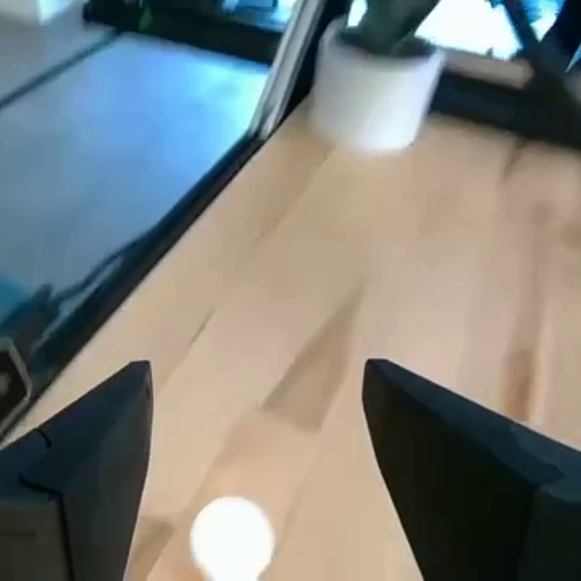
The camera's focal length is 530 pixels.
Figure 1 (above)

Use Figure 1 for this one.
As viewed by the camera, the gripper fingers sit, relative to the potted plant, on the left.
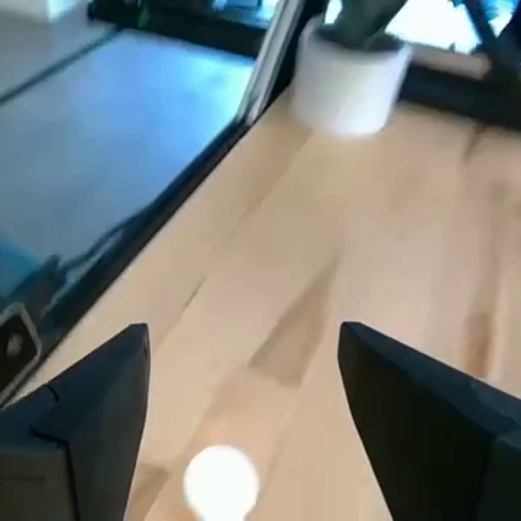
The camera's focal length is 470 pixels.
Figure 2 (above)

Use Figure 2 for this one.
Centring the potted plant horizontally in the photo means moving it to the left.
